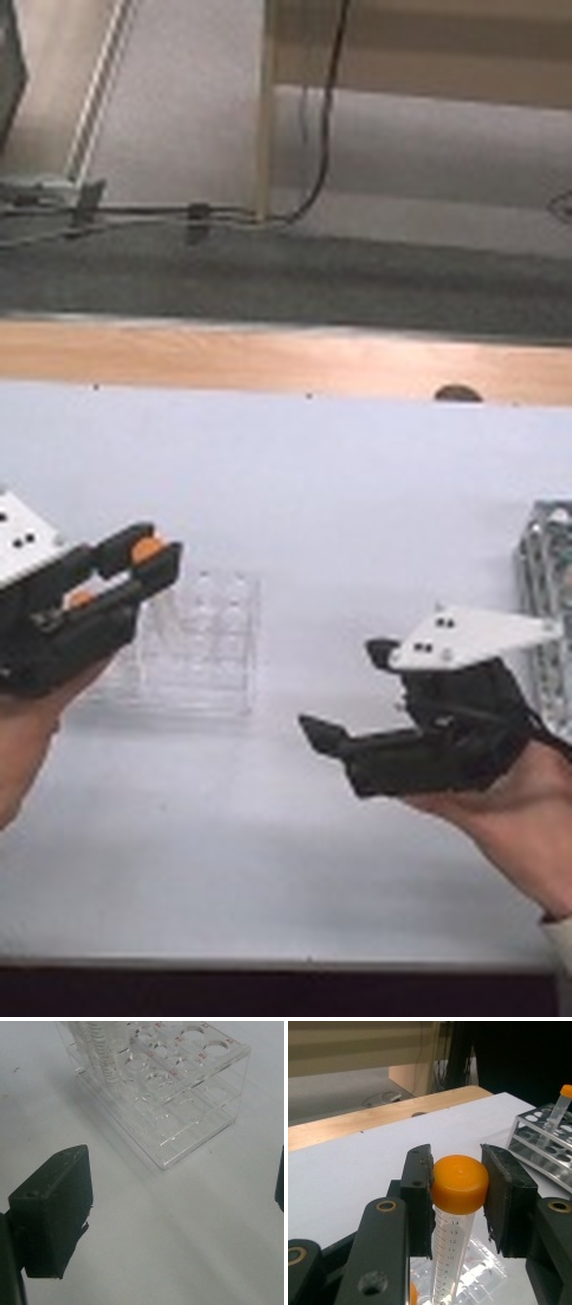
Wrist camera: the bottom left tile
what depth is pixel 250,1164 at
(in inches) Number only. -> 8.0
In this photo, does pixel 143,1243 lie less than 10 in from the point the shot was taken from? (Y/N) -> Y
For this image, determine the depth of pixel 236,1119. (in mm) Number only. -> 228
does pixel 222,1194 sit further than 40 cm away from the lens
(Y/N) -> N
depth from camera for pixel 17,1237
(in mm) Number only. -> 73
